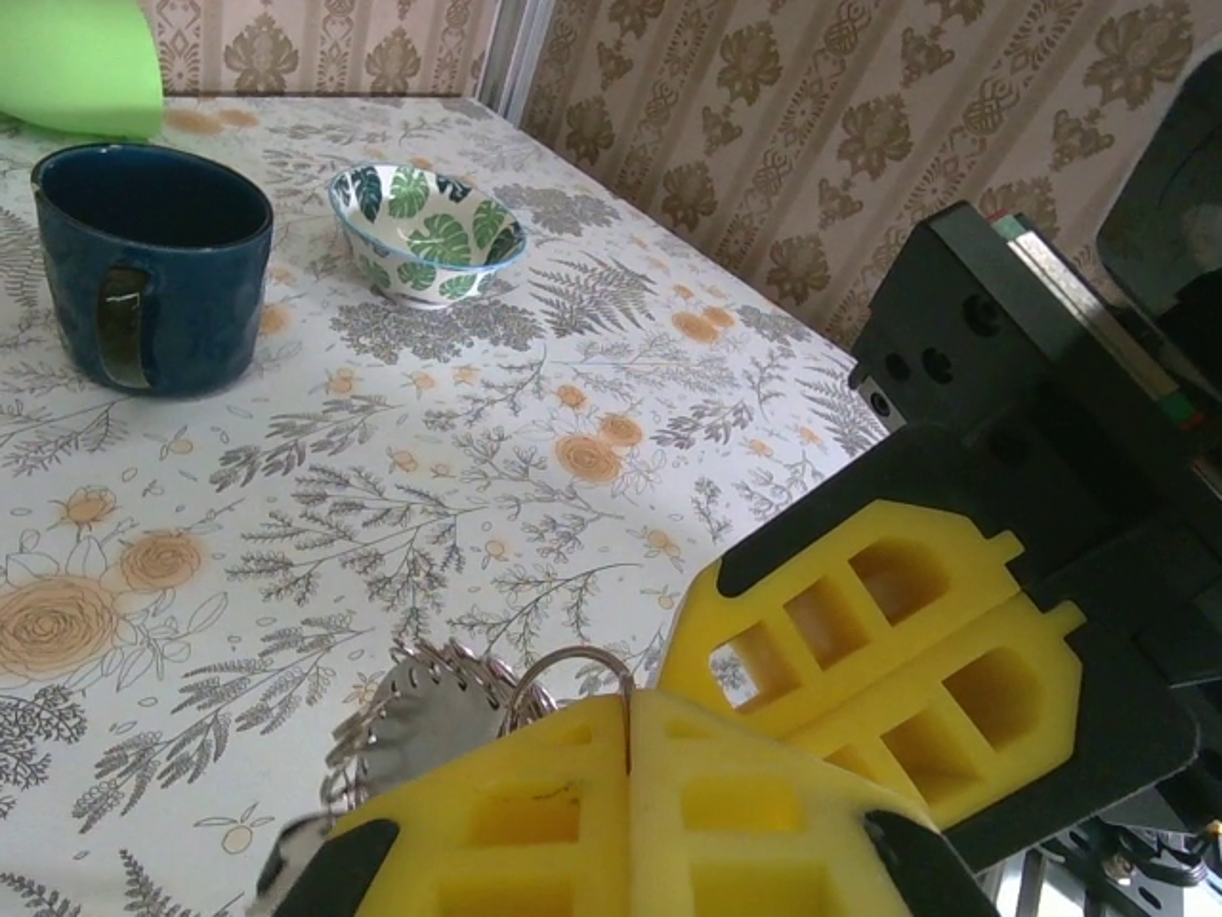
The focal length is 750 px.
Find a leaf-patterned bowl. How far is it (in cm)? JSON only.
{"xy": [426, 237], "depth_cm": 51.4}
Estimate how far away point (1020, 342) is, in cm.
10.4
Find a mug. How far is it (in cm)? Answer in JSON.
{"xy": [138, 262], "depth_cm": 29.2}
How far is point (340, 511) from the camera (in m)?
0.341
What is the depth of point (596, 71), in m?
0.782
